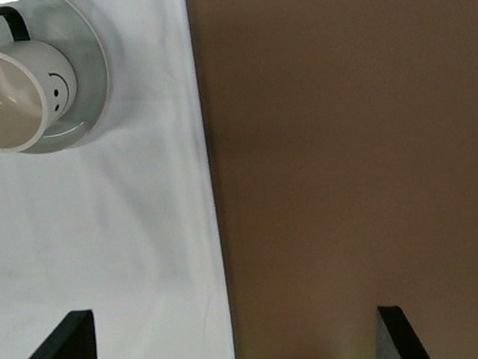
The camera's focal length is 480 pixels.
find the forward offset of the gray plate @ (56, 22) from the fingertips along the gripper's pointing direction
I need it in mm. 336
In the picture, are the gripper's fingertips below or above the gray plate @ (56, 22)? below
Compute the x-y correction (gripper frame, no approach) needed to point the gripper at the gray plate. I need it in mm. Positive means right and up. -200, 143
